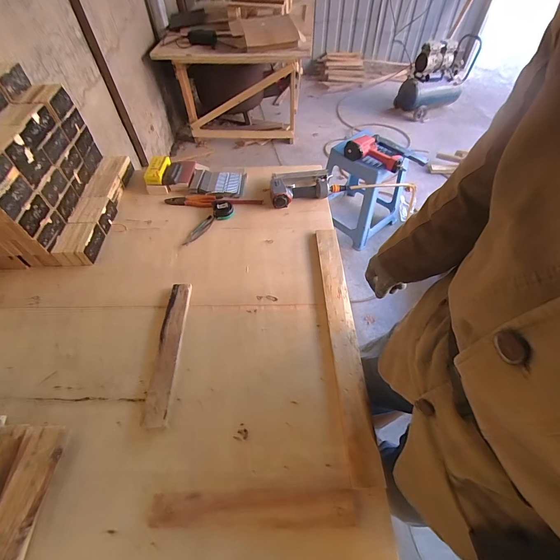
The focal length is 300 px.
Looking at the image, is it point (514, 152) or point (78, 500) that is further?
point (78, 500)

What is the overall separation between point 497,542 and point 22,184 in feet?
3.509

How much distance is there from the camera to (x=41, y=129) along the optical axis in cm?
78.2

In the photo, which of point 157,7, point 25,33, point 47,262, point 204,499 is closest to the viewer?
point 204,499

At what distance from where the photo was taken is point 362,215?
61.51 inches

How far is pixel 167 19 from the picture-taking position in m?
1.677

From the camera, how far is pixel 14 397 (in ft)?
2.086

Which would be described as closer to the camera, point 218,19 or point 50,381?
point 50,381

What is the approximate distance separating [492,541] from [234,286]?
0.661 meters

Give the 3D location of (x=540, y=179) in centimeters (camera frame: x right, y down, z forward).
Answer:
(17.0, -6.5, 19.3)

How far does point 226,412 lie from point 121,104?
156.3cm

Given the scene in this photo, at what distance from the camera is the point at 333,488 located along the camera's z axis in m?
0.525

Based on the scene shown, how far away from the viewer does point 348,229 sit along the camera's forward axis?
158.5 centimetres

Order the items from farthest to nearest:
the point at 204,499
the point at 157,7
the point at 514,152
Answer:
the point at 157,7
the point at 204,499
the point at 514,152

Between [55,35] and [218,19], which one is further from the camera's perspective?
[218,19]

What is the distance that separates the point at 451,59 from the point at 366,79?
60.9 cm

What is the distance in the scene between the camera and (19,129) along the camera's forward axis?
713mm

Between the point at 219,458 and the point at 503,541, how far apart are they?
43.7 cm

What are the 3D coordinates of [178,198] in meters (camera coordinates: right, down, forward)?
(-0.340, -0.271, 0.987)

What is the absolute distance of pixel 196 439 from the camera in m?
0.585

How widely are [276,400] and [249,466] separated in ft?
0.422

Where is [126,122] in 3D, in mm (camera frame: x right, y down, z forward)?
(-776, -795, 1498)

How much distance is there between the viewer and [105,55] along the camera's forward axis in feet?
4.151
